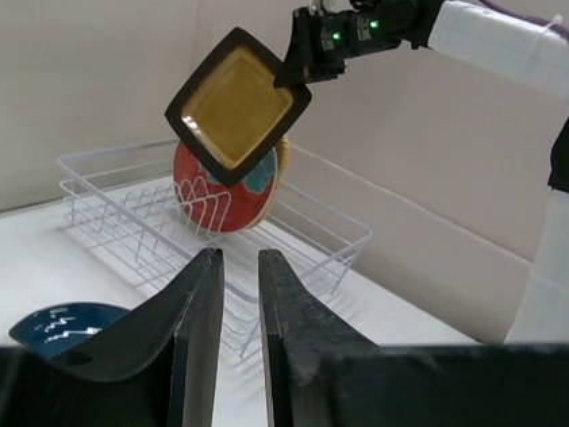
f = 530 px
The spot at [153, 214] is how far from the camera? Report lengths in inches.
36.6 in.

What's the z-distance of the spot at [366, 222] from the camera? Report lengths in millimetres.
965 mm.

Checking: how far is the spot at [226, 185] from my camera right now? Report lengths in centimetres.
80.3 cm.

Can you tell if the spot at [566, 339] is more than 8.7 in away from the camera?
Yes.

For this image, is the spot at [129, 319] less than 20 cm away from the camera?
Yes.

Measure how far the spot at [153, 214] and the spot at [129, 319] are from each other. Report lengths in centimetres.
86.3 cm.

